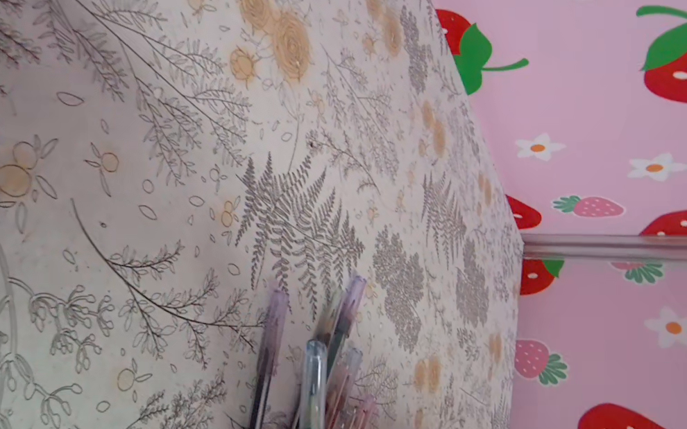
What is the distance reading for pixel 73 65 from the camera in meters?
0.162

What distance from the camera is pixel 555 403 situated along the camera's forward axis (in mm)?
841

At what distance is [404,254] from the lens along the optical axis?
44.9cm

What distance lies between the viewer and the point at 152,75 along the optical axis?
19.6 centimetres

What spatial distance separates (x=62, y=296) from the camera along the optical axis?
0.519ft

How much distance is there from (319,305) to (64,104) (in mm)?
208

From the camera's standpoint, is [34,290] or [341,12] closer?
[34,290]

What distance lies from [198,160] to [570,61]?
1.735 ft

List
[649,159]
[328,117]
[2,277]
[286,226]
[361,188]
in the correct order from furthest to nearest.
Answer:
[649,159] → [361,188] → [328,117] → [286,226] → [2,277]

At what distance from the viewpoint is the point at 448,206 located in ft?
1.849

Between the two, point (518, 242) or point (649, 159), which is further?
point (518, 242)

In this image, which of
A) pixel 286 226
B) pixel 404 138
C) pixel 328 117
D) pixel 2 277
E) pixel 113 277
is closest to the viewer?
pixel 2 277

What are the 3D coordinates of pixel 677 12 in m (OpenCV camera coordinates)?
(0.318, -0.190, 0.548)

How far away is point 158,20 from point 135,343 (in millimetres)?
138

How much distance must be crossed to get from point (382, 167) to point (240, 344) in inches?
8.28

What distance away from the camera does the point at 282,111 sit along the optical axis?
11.27 inches

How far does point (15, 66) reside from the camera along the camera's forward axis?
0.465 feet

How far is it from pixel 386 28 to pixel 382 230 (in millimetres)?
169

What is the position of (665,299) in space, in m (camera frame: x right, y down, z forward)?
(0.472, 0.118, 0.859)

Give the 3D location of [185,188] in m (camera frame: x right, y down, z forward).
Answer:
(-0.077, -0.011, 0.214)

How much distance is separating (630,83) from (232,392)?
23.24 inches

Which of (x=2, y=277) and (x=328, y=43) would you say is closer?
(x=2, y=277)

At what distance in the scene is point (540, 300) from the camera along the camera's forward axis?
0.921m
